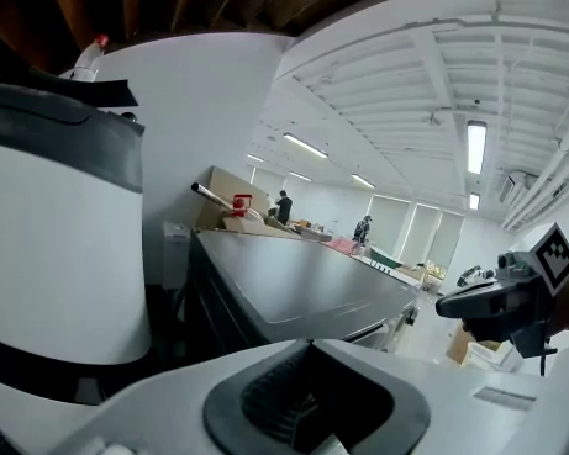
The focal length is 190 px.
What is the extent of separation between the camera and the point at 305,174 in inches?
230.49

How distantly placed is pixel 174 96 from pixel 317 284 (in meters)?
1.542

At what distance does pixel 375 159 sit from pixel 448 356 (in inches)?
164.13

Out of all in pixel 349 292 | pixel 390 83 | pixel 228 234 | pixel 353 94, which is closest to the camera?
pixel 349 292

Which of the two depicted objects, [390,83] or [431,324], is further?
[431,324]

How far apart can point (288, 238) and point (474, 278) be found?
4.838 m

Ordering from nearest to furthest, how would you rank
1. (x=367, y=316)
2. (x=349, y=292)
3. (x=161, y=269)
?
(x=367, y=316) < (x=349, y=292) < (x=161, y=269)

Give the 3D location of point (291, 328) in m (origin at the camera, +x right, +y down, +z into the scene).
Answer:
(0.007, 0.124, 0.208)

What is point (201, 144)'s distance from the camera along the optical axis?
1365 millimetres

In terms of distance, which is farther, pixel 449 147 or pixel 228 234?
pixel 449 147

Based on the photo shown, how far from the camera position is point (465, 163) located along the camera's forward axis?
2.170 meters

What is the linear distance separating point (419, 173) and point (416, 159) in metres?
0.740

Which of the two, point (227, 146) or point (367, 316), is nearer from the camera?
point (367, 316)

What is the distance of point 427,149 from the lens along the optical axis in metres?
2.633

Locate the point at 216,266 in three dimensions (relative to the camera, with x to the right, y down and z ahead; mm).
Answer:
(-128, 72, 338)

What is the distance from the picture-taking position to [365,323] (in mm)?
247

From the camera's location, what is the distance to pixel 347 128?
3035 millimetres

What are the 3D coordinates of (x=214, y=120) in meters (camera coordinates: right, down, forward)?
(-0.557, -0.842, 1.357)

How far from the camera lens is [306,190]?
6.482 metres

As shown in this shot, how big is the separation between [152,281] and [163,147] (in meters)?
1.054

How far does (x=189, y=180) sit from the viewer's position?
139.6cm

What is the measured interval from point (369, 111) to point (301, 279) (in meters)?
2.966

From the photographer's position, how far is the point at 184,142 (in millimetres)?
1281
